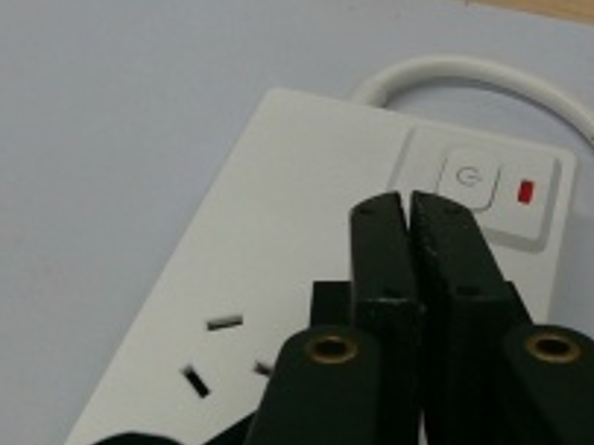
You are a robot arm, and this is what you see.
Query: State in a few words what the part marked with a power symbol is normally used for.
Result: Switching the power on or off
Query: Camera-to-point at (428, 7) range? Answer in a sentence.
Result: In this image, the depth of the point at (428, 7) is roughly 9.0 inches.
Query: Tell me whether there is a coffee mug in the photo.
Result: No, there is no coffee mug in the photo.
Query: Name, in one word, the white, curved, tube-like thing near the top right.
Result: Cable
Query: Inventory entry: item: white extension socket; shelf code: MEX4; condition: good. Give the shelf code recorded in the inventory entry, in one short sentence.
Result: The shelf code is MEX4.
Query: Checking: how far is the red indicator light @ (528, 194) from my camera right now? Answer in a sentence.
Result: The z-distance from the camera to the red indicator light @ (528, 194) is 5.8 inches.
